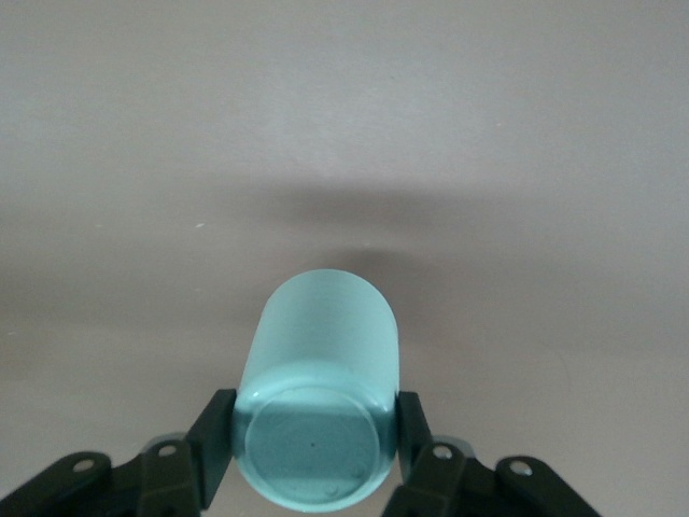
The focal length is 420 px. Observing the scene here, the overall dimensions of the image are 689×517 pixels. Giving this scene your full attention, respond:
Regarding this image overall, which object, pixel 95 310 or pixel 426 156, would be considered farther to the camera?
pixel 95 310

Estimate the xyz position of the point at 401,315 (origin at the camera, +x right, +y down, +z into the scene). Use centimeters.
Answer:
(4.7, 4.8, 36.2)

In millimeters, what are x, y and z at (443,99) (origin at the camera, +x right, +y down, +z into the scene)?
(74, -124, 320)

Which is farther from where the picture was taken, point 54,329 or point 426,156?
point 54,329

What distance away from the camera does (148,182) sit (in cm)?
34.0

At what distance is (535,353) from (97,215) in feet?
1.301

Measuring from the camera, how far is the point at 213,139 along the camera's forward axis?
0.331 m

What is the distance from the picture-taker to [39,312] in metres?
0.370

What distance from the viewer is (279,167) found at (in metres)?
0.335

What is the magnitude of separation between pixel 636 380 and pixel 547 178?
0.674 feet

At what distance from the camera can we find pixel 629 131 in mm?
322

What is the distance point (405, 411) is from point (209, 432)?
2.44 inches

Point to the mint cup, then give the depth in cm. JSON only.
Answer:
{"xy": [323, 345], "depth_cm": 14.4}

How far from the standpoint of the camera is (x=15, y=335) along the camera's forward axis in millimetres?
376

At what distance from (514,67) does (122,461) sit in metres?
0.497

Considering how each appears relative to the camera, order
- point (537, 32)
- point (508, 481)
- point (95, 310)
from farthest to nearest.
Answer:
1. point (95, 310)
2. point (537, 32)
3. point (508, 481)

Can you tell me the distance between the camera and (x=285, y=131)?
328mm

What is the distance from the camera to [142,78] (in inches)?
12.64
